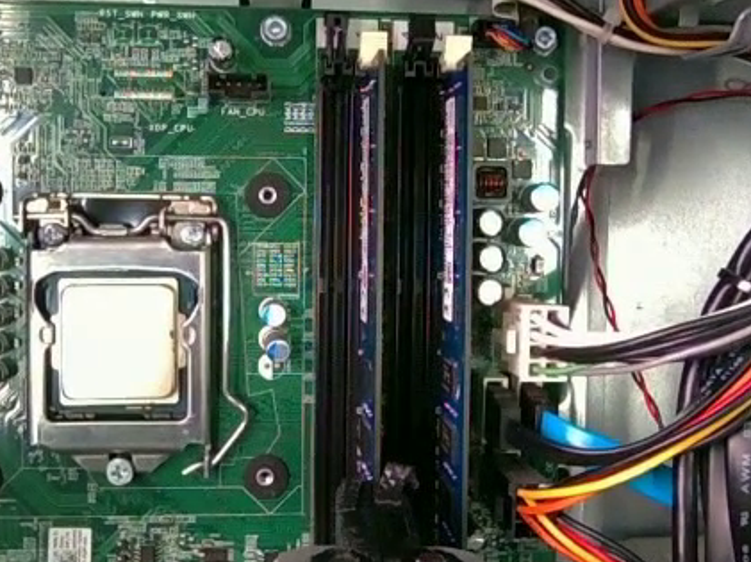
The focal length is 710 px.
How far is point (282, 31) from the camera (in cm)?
18.6
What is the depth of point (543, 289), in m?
0.195
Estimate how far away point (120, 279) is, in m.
0.181
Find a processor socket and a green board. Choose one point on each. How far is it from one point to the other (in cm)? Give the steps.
Processor socket: pixel (118, 341), depth ≈ 18.1 cm
Green board: pixel (118, 84), depth ≈ 18.5 cm
Gap across the image ≈ 6.7 cm
Depth gap = 18.5 - 18.1 = 0.4 cm
Total distance = √(gap across the image² + depth gap²) = √(6.7² + 0.4²) = 6.7 cm
